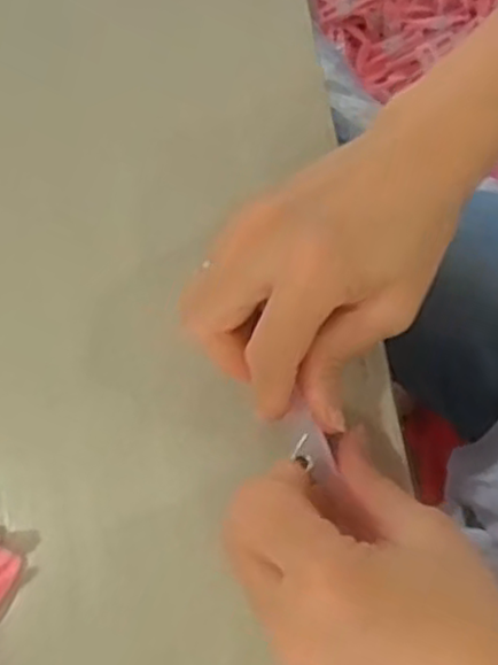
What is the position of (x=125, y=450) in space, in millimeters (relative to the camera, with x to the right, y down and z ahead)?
(-50, 48, 334)

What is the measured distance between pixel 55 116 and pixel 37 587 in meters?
0.203

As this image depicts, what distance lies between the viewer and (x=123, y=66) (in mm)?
372

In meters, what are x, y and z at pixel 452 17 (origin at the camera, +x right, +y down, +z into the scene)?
(0.223, -0.344, 0.861)

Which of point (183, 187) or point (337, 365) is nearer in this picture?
point (337, 365)

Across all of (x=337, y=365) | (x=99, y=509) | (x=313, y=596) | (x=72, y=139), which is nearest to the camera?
(x=313, y=596)

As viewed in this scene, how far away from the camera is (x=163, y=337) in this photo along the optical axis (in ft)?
1.128

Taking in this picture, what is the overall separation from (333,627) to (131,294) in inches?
6.68

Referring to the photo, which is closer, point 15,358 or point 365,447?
point 365,447

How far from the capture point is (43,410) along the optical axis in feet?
1.124

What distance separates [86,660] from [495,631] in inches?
6.35

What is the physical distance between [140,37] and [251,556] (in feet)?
0.797

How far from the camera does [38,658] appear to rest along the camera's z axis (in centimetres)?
32.1

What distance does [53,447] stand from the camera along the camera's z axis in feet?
1.110

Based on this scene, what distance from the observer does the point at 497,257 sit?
50.0cm

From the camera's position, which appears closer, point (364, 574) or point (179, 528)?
point (364, 574)

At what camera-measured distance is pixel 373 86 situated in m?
0.864

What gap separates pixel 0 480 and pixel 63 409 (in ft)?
0.122

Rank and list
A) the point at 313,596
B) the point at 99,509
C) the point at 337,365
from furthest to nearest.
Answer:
the point at 99,509 > the point at 337,365 > the point at 313,596

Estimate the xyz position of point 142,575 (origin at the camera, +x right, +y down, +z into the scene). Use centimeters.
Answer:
(-4.1, 9.5, 32.2)

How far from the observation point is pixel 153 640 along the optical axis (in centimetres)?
31.7

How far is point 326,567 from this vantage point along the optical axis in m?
0.238

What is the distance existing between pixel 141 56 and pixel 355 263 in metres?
0.169
